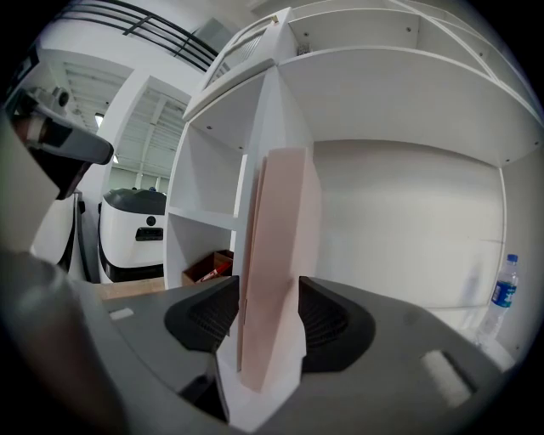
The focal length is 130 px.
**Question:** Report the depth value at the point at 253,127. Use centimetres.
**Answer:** 13.5

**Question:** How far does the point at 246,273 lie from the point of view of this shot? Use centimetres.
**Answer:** 12.9

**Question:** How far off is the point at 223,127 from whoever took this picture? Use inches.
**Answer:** 11.5

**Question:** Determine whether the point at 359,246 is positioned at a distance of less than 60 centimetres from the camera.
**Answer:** Yes.

